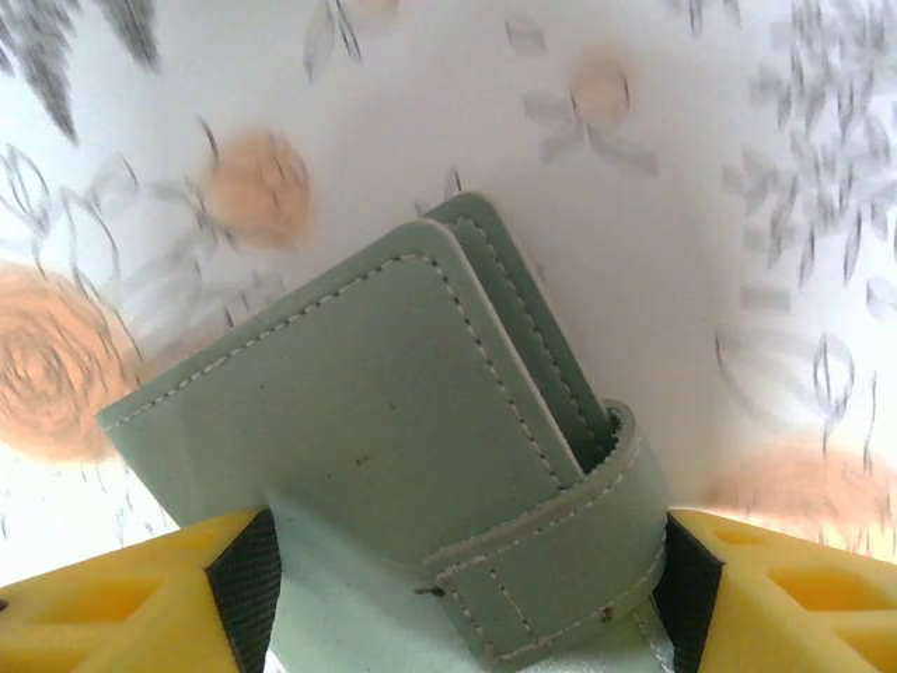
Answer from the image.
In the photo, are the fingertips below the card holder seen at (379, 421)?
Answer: Yes.
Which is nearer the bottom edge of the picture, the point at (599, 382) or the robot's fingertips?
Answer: The robot's fingertips are closer to the bottom edge than the point at (599, 382).
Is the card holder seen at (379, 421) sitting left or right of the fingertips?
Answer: From what I can see, left.
